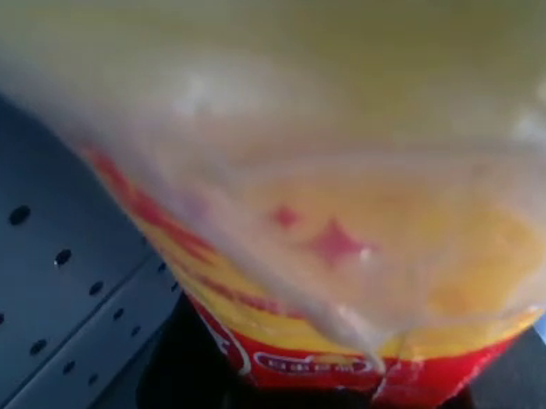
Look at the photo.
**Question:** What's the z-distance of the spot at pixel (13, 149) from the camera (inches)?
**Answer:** Around 4.2 inches.

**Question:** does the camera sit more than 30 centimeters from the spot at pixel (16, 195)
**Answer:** No

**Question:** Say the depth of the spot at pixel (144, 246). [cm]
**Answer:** I'd say 17.1 centimeters.

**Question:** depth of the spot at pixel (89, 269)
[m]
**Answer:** Approximately 0.150 meters.

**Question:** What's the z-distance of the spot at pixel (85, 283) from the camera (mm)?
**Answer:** 152 millimeters.

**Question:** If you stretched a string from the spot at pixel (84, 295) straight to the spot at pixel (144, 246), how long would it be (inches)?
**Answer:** Just about 1.1 inches.

